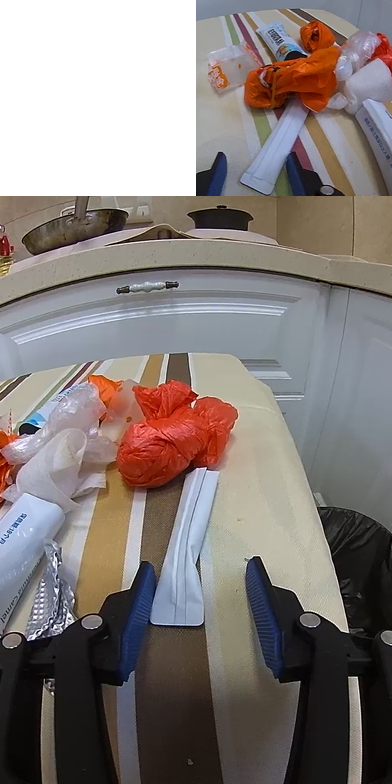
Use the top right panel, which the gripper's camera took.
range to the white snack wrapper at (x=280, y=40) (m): 0.207
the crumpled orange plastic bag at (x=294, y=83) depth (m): 0.125
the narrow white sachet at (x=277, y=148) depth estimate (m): 0.127
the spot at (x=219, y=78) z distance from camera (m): 0.156
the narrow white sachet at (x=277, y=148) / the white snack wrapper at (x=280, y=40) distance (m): 0.134
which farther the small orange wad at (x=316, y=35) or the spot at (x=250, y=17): spot at (x=250, y=17)
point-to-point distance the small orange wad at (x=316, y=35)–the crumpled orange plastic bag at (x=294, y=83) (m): 0.123
